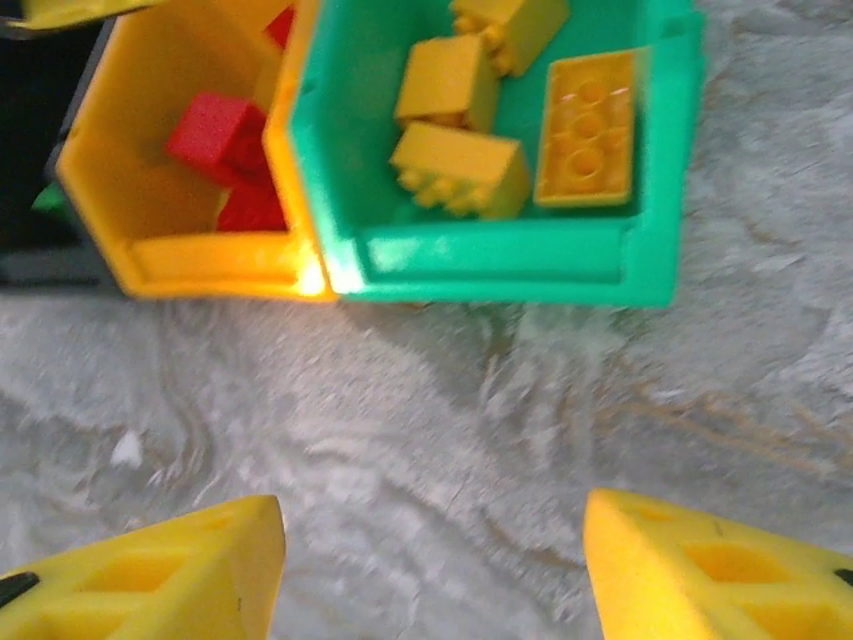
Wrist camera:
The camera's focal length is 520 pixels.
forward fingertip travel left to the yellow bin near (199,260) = 146 mm
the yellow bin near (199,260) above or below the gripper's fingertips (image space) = above
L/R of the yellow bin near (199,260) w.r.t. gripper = left
